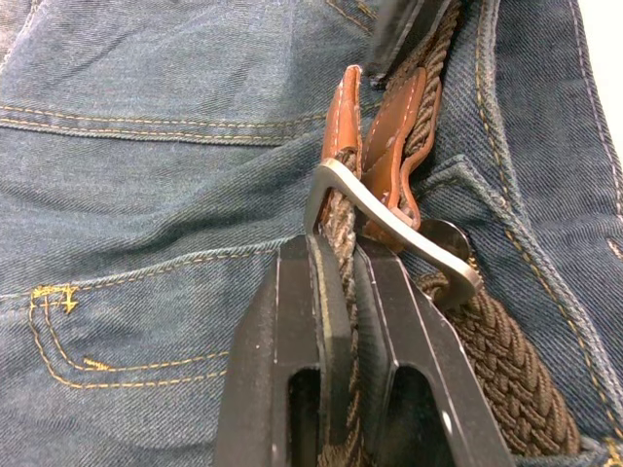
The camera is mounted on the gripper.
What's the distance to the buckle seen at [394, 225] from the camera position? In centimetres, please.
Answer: 7.6 cm
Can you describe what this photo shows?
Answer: Dark gripper jaws reach in from the bottom of the view towards a brown braided belt with tan leather parts and a silver metal buckle. Behind it is blue denim clothing with yellowish stitching and visible seams.
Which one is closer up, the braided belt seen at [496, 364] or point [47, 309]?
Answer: the braided belt seen at [496, 364]
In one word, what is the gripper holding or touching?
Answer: Belt
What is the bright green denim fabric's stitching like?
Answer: The denim is blue, not green; its stitching is yellowish.
